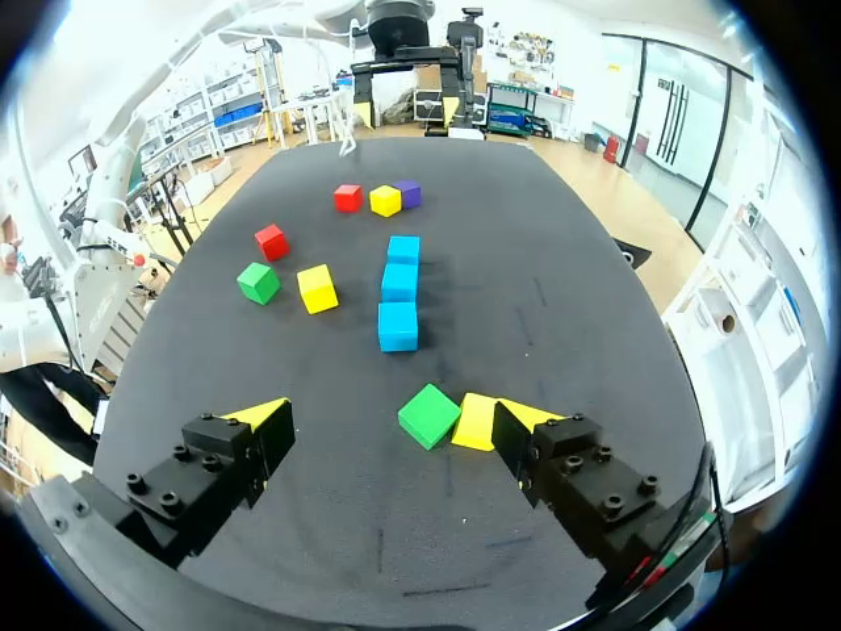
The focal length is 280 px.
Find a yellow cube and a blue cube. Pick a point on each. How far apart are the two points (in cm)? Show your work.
Yellow cube: at (317, 288), depth ≈ 23.9 cm
Blue cube: at (398, 316), depth ≈ 21.7 cm
Gap in the image plane ≈ 7.7 cm
Depth gap = 23.9 - 21.7 = 2.2 cm
Total distance = √(gap in the image plane² + depth gap²) = √(7.7² + 2.2²) = 8.0 cm
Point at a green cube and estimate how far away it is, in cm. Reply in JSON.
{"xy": [427, 417], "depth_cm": 16.5}
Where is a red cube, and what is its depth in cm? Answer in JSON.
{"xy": [272, 242], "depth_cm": 29.9}
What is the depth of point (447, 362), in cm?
22.3
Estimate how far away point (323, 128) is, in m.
3.09
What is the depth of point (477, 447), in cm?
17.0
